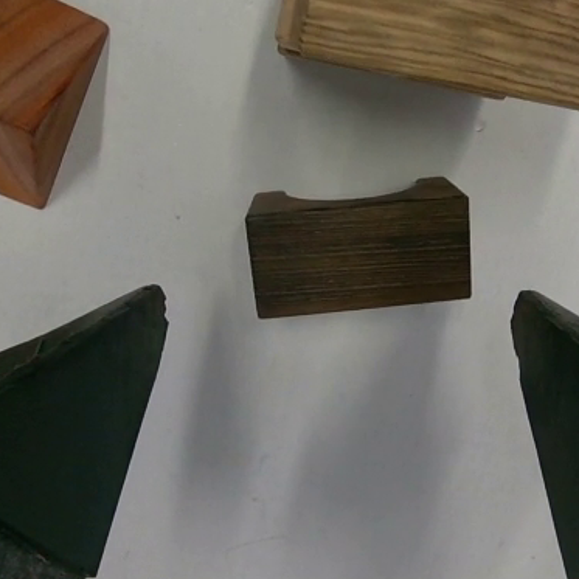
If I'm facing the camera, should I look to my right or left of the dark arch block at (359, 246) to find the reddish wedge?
Right.

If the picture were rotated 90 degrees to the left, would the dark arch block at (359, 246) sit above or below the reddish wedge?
Above.

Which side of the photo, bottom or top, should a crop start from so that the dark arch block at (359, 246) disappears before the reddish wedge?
Bottom.

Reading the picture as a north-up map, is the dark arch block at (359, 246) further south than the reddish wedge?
Yes.

